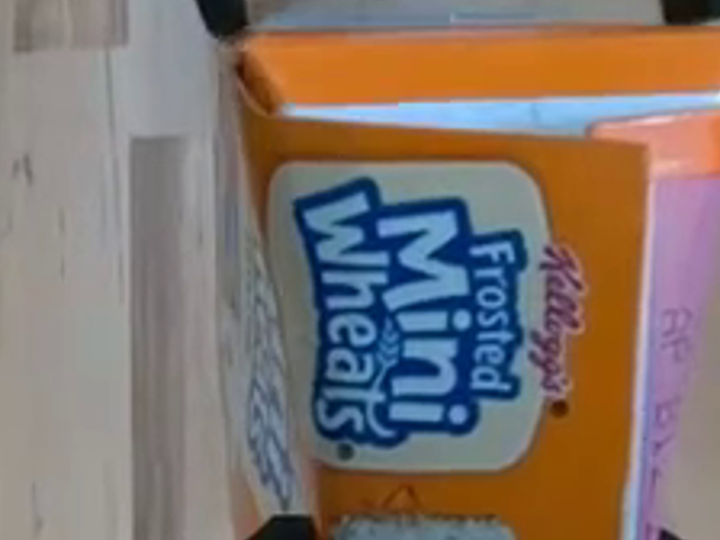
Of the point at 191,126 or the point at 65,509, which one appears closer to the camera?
the point at 65,509

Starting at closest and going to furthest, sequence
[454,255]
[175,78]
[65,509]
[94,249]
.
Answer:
[454,255]
[65,509]
[94,249]
[175,78]

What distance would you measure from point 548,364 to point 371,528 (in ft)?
0.06

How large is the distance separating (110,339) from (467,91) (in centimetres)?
30.5

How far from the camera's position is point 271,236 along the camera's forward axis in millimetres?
77

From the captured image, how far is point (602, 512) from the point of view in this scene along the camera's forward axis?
0.08 metres

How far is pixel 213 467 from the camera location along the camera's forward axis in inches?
13.60

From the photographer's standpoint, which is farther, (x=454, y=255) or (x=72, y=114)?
(x=72, y=114)

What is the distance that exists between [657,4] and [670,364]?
376 millimetres

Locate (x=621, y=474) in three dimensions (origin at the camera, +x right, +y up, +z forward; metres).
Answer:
(0.020, -0.015, 0.078)

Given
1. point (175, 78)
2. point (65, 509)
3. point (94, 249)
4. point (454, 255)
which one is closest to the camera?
point (454, 255)

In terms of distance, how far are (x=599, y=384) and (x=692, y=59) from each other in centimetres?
2.5

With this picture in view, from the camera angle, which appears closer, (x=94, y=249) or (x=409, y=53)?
(x=409, y=53)

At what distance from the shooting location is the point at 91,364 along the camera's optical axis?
0.36 meters

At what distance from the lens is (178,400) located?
35.5cm

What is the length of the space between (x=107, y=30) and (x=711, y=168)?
36.7 cm

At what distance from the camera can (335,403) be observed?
0.08m

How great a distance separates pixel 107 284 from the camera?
0.37m

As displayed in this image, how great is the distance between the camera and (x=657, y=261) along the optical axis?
0.08 m

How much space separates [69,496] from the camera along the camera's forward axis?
341 millimetres

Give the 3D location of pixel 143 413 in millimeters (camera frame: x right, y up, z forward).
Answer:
(-74, -49, 353)

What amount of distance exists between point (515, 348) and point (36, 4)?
1.258ft

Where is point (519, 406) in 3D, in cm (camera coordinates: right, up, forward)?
(1.2, -1.0, 7.7)
